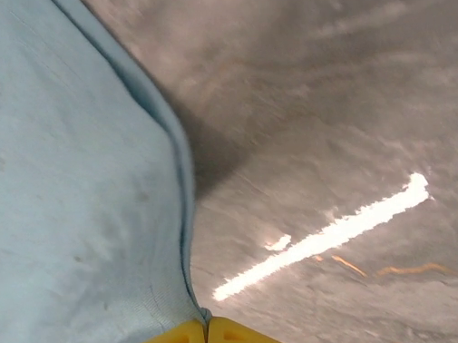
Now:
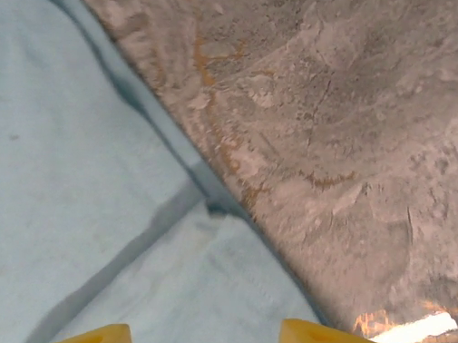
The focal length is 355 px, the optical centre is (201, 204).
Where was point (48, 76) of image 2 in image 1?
out of view
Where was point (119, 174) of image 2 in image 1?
out of view
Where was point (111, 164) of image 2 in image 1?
out of view
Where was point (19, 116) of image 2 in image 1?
out of view
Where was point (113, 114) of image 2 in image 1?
out of view
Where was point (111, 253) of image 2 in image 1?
out of view
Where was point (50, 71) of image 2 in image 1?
out of view
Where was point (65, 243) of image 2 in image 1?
out of view
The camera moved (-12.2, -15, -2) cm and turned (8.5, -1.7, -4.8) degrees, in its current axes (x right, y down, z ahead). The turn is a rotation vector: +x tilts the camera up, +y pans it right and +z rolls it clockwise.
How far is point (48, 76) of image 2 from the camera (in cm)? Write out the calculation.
Match in image 1: out of view, so can't triangulate
Depth by eye ≈ 16.3 cm
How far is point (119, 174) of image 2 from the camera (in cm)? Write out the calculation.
Match in image 1: out of view, so can't triangulate
Depth by eye ≈ 16.4 cm
